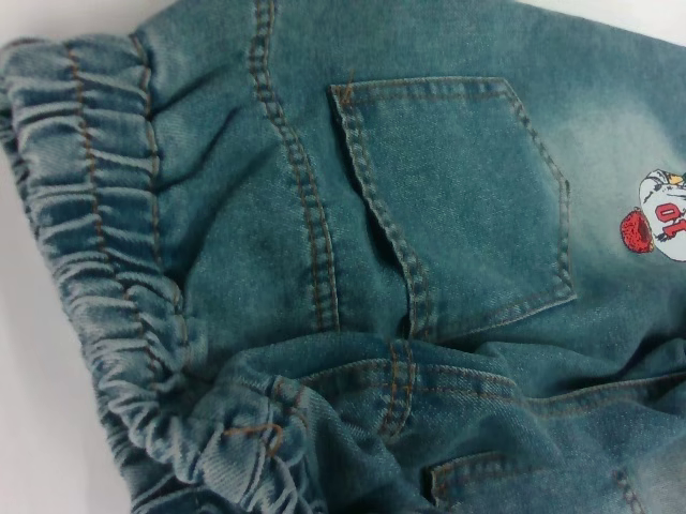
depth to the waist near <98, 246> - 198 millimetres
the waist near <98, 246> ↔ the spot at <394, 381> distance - 107 millimetres
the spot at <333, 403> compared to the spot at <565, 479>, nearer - The spot at <333, 403>
